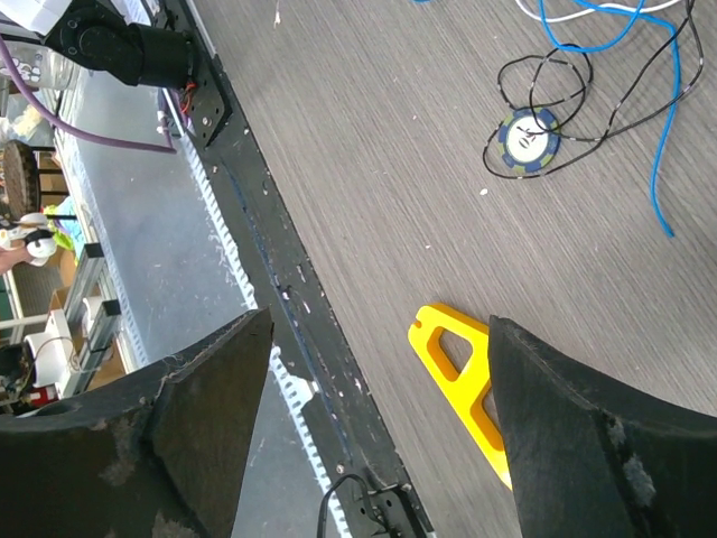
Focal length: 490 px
- I need to know: is the point at column 298, row 150 nearer the camera than the point at column 194, row 297 is?
- yes
- Estimate the camera's range to the point at column 239, row 288. (Unit: cm) Round it.
- Its depth is about 56 centimetres.
- What's the camera's distance to the point at column 518, row 62? (Unit: cm) Round it.
- I'd say 29 centimetres.
- Camera-to-point at column 229, row 247 range? (Unit: cm) Round it.
- About 56 centimetres.
- How much distance separates the camera from the point at column 48, row 278? (Unit: cm) Round it.
- It's 360 centimetres away.
- What depth would a depth sensor at the camera report for the point at column 447, row 105? (Unit: cm) Round it.
- 33 centimetres from the camera.
